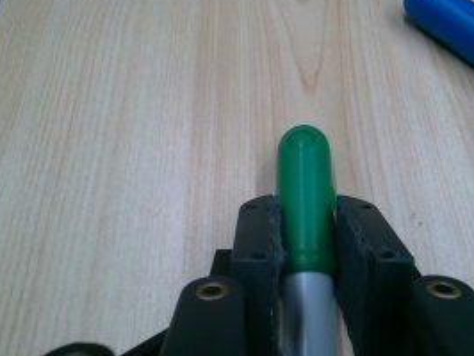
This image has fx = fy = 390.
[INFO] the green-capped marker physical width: 1.4cm
